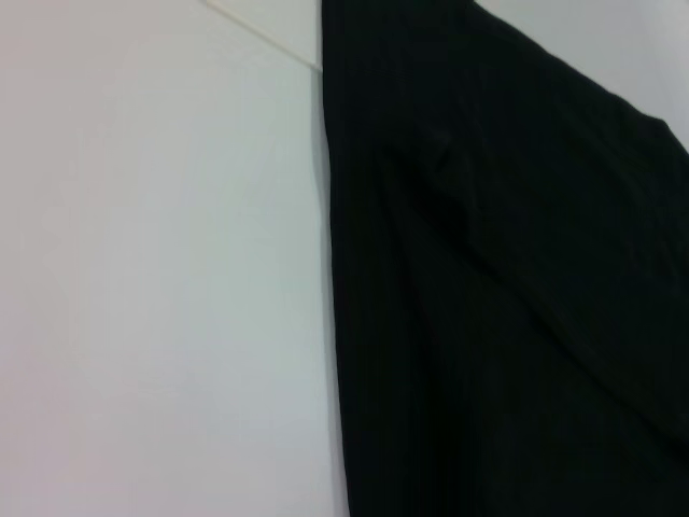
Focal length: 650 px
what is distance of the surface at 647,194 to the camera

0.45 metres

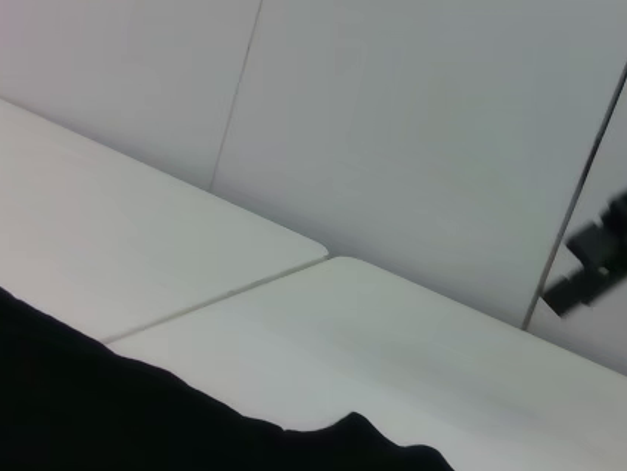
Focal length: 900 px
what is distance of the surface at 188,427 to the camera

0.51 metres

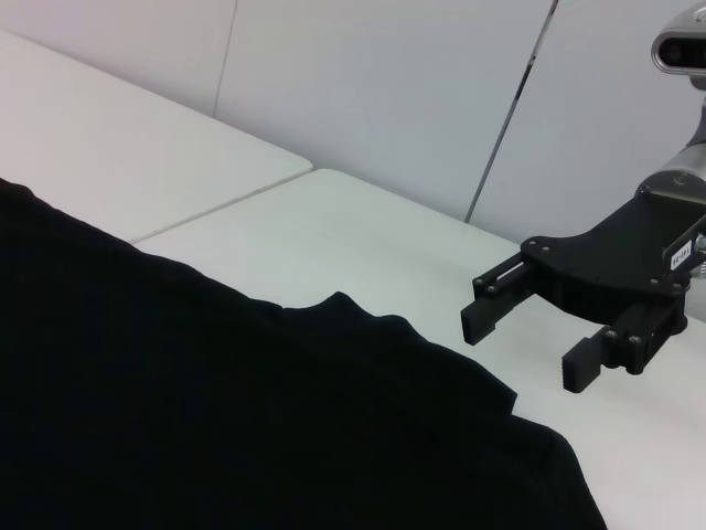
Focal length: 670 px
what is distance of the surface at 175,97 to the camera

0.93 metres

